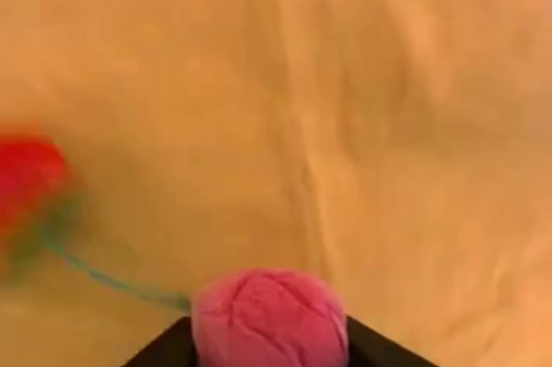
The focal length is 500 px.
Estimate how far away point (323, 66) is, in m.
0.103
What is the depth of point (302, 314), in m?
0.088
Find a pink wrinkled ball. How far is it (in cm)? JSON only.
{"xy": [268, 315], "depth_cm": 8.8}
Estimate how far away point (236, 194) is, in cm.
10.8
